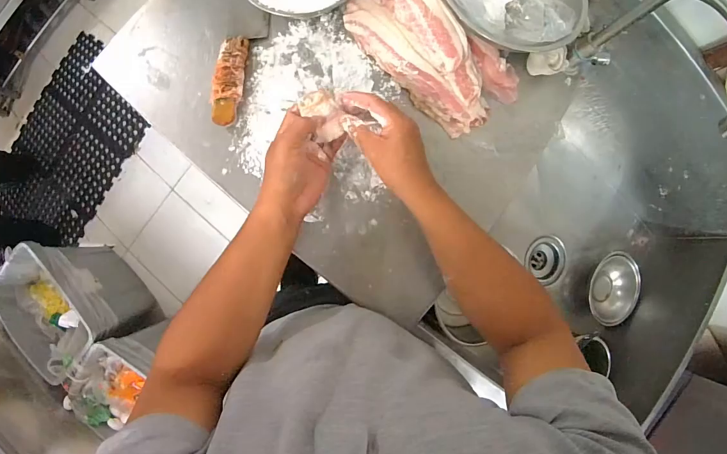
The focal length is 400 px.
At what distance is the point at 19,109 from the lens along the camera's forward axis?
3.853 feet

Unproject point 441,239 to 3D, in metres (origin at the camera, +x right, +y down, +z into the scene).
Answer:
(0.082, 0.014, 0.408)

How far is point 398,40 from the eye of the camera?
0.478 meters

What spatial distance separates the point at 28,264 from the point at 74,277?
0.191 metres

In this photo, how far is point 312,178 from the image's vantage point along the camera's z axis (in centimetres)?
41.8

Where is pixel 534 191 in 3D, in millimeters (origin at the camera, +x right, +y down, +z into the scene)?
(393, -71, 841)

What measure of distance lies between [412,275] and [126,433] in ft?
1.252

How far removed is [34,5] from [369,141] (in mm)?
1582

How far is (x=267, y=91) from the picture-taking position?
0.487 metres

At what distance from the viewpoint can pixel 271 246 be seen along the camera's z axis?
0.382 m

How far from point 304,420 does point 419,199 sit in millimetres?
242

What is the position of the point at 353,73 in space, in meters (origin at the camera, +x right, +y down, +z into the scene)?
(-0.011, -0.203, 0.495)

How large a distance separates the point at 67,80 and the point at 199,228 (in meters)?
0.895

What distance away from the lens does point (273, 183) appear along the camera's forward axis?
39.2 cm

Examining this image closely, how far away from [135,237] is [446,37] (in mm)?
1265

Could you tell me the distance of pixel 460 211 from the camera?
0.405m

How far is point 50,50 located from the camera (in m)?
1.154

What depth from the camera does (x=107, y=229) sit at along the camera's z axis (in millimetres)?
1259
